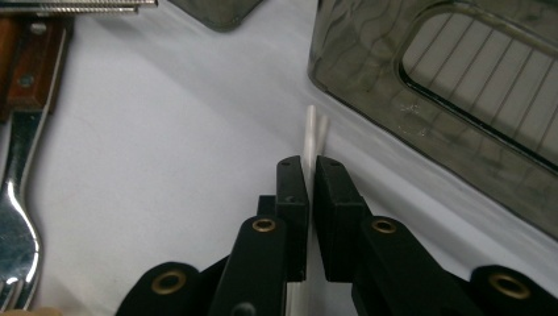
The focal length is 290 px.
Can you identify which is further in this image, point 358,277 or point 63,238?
point 63,238

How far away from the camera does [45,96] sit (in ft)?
0.383

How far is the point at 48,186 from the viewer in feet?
0.363

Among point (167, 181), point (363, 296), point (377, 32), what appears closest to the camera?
point (363, 296)

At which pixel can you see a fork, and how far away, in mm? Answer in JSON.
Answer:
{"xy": [16, 217], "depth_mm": 102}

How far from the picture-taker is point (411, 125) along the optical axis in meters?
0.109

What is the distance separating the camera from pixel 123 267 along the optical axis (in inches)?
3.99

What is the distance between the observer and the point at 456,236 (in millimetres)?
108

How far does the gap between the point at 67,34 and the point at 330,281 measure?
15.4 centimetres

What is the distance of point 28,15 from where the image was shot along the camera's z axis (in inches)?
4.88

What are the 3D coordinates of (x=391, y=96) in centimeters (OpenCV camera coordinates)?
(4.1, -2.2, 10.4)

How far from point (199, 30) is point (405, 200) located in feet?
0.397

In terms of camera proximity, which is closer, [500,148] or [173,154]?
[500,148]

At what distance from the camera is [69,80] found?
0.127 m

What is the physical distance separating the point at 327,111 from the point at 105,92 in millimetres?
98

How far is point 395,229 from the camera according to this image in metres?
0.066

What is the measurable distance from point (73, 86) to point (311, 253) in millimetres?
124

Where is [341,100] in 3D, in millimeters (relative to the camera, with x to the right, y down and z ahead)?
(27, -25, 125)
